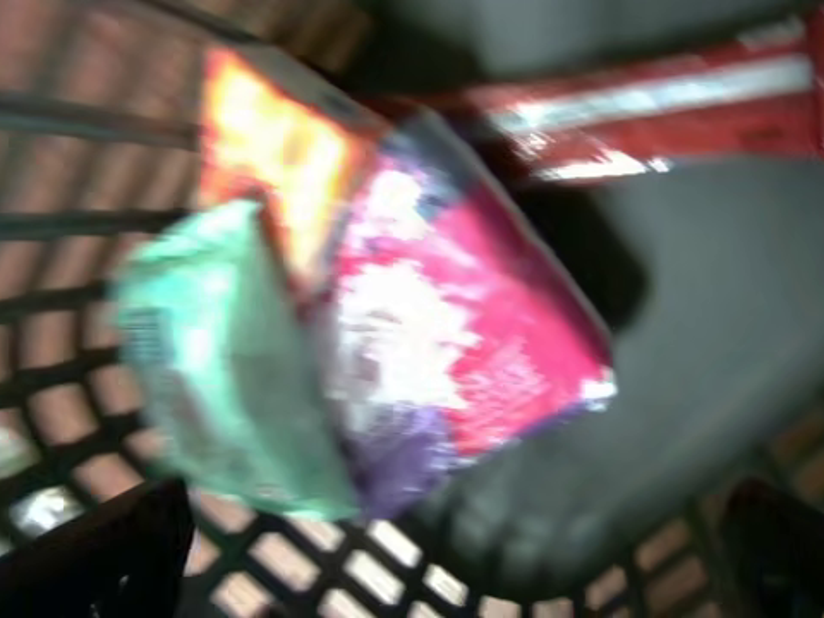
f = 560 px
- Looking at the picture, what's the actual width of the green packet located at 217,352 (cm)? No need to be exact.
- 6 cm.
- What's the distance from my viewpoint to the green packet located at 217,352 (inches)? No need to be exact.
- 7 in.
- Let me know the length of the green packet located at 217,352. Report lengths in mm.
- 104 mm.
